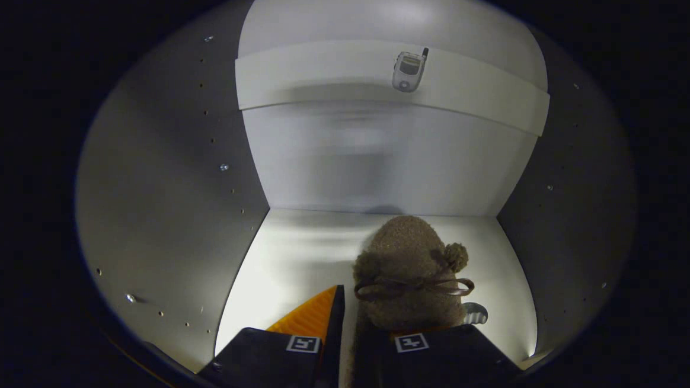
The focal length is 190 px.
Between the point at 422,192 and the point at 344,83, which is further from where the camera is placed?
the point at 422,192

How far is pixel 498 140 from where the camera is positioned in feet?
0.527

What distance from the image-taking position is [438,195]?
0.725 ft

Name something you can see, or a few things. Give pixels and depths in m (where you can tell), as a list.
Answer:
- shoe cabinet (171, 222)
- shelf (331, 73): 0.143 m
- back wall (385, 157): 0.196 m
- brown fuzzy shoe (411, 270)
- white cabinet floor (296, 252): 0.199 m
- small pompom (454, 256)

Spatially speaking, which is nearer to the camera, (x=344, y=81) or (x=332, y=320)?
(x=332, y=320)

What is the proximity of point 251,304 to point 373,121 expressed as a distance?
0.234 m

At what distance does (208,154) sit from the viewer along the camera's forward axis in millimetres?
136

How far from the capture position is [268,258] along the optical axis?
0.192 meters

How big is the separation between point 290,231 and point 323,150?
11.6cm

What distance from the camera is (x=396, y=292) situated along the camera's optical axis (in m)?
0.096

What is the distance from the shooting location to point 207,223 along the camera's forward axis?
13.9cm

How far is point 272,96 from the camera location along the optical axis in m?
0.159

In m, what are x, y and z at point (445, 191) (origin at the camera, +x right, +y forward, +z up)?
(0.122, 0.216, 0.006)

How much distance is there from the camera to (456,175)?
19.9cm

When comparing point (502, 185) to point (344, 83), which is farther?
point (502, 185)

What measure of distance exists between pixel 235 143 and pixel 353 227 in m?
0.172

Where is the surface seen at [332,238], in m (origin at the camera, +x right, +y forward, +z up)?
(-0.015, 0.214, -0.057)

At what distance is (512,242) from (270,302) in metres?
0.310
